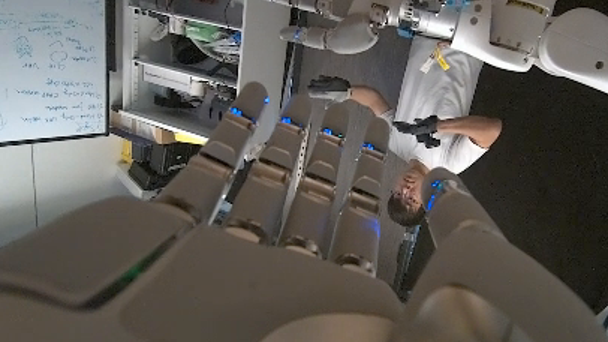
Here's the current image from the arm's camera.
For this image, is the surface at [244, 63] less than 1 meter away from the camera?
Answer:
No
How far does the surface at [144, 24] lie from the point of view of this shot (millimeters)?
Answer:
2274
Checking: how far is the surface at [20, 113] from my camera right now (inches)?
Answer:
74.0
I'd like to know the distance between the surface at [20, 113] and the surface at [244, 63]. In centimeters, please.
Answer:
107.9
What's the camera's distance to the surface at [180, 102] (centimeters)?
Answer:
239.0
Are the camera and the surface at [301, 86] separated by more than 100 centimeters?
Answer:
Yes
